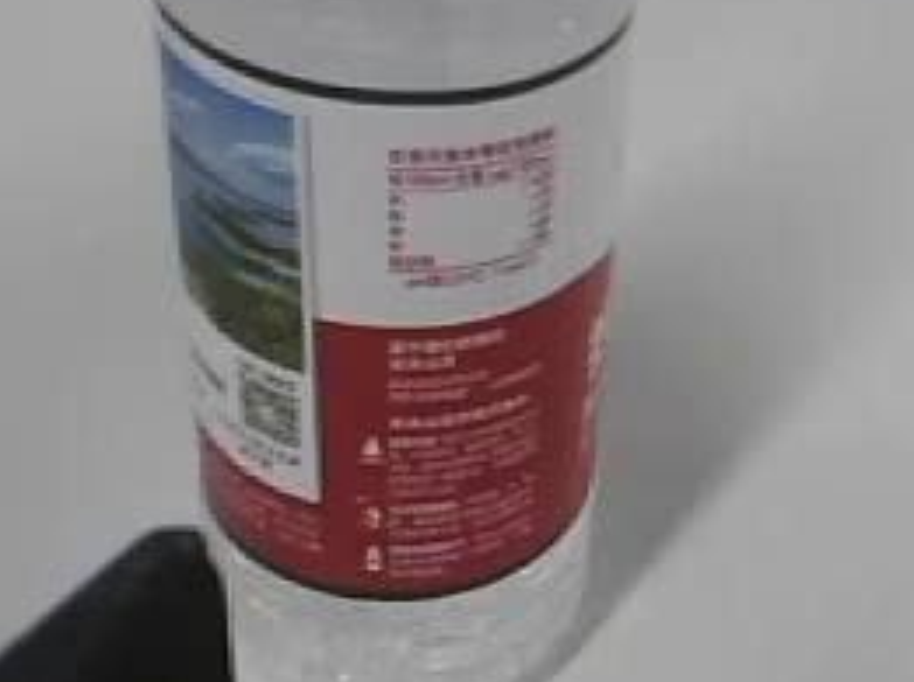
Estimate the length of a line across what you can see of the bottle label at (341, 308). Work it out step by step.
Real span: about 5.7 cm
Endpoints: (190, 303), (599, 319)
Apparent span = sqrt((599 - 190)^2 + (319 - 303)^2) = 409 px
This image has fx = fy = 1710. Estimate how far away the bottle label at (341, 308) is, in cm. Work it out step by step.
Depth = focal length * real span / apparent span = 1710 * 5.7 / 409 = 23.8 cm
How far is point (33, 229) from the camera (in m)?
0.373
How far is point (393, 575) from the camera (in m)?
0.254
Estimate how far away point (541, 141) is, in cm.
21.8
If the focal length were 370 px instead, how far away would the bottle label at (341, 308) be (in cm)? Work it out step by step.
Depth = focal length * real span / apparent span = 370 * 5.7 / 409 = 5.2 cm
